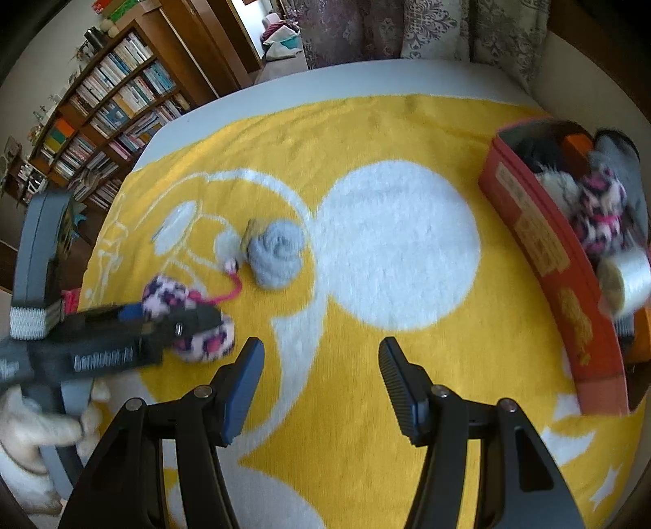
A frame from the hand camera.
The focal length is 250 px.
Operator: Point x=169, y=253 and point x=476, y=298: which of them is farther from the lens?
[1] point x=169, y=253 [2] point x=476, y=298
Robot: 1
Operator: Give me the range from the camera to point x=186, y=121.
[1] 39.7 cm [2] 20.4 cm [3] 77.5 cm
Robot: 1
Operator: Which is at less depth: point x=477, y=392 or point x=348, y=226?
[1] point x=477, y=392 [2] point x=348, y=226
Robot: 1
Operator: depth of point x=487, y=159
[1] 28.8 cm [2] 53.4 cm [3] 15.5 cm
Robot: 3
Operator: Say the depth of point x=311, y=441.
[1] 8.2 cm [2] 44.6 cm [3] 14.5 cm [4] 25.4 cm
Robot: 3
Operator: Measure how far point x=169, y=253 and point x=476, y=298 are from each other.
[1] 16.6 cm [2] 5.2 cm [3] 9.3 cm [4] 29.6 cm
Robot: 4
